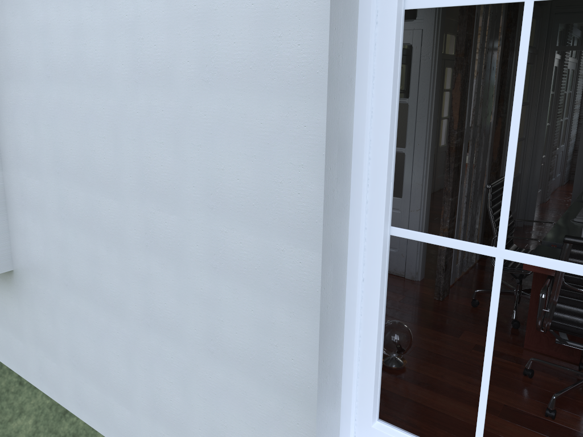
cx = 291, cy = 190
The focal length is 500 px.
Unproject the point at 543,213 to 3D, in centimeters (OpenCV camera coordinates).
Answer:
(347, 32, 695)

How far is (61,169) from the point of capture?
2.37 m

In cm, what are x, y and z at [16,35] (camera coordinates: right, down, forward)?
(-132, -74, 241)

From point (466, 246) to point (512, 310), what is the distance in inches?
128

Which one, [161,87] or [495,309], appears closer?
[495,309]

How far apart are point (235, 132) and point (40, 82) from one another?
1235 mm

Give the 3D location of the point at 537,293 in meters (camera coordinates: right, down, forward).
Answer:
(1.62, 0.68, 3.32)

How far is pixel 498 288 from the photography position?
1.15 m

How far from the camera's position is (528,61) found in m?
5.58

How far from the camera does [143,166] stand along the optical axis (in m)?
2.00

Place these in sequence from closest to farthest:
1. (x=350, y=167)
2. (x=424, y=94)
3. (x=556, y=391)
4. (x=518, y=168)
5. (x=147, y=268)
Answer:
(x=350, y=167)
(x=147, y=268)
(x=556, y=391)
(x=424, y=94)
(x=518, y=168)

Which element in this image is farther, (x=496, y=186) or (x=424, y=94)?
(x=424, y=94)

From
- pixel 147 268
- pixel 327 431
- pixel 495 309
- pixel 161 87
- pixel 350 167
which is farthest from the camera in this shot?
pixel 147 268

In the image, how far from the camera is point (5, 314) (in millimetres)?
3032

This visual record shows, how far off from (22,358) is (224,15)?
250cm

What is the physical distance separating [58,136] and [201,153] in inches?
37.2

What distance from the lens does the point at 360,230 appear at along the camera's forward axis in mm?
1296

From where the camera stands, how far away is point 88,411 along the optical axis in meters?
2.61

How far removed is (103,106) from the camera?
2092 mm

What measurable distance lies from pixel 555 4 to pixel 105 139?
564cm

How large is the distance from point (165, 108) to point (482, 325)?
298cm

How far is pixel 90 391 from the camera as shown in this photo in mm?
2567

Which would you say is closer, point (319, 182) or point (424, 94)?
point (319, 182)
